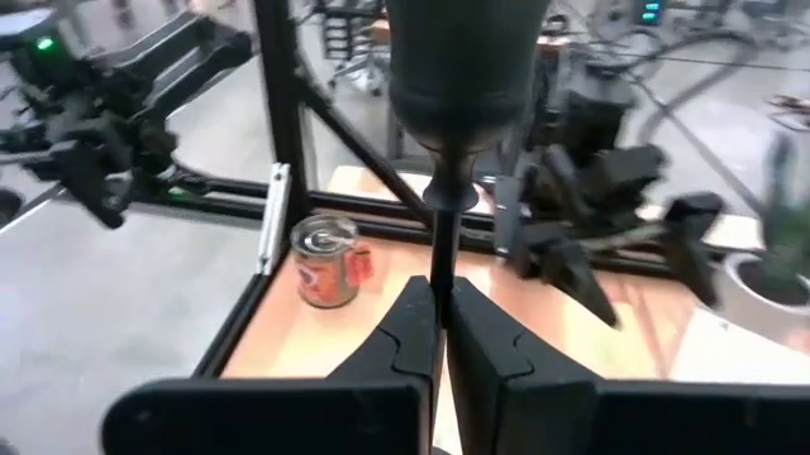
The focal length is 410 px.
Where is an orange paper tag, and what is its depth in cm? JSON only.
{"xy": [358, 257], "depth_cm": 47.5}
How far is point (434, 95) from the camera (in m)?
0.077
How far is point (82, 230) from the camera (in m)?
1.755
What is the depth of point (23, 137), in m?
0.424
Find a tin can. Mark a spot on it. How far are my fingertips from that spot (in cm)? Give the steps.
Where the fingertips would meet: at (443, 296), depth: about 10.9 cm
Tin can: at (324, 234), depth: about 47.9 cm
Ahead = object depth - fingertip depth = 47.9 - 10.9 = 37.0 cm
Right of the fingertips: about -10.2 cm
Down from the fingertips: about -0.9 cm
Distance = sqrt(ahead^2 + right^2 + down^2) = sqrt(37.0^2 + (-10.2)^2 + (-0.9)^2) = 38.4 cm
